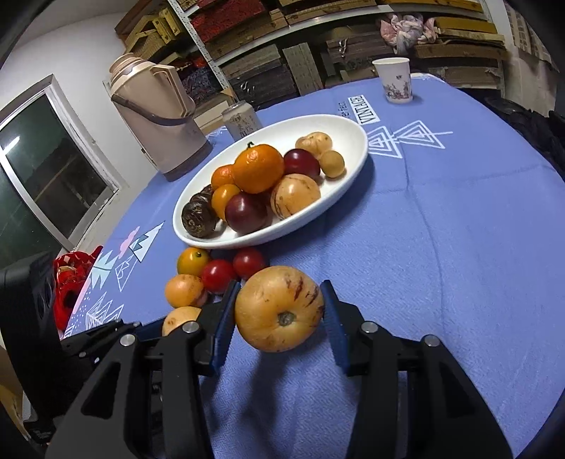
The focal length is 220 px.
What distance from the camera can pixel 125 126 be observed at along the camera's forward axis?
1.142m

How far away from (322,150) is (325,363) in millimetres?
210

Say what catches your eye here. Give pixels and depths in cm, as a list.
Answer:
- streaked fruit [279,309]: 9.5 cm

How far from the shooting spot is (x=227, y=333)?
8.5 cm

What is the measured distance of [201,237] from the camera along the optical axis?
0.223 meters

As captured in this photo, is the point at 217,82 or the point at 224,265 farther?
the point at 217,82

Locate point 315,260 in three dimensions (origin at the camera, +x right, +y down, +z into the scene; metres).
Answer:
(0.029, 0.022, 0.170)

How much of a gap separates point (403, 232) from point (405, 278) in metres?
0.040

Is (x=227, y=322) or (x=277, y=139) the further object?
(x=277, y=139)

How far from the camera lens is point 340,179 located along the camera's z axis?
208mm

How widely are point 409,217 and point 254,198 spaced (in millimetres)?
134

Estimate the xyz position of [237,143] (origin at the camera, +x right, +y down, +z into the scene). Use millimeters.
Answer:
(-71, -152, 345)

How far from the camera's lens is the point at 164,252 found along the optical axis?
28.0 centimetres

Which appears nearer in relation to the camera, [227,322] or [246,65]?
[227,322]

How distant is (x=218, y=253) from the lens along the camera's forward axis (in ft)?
0.717

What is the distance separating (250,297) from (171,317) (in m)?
0.088

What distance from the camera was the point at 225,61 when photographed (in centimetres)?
102.8

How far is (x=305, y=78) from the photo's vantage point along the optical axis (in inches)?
42.70
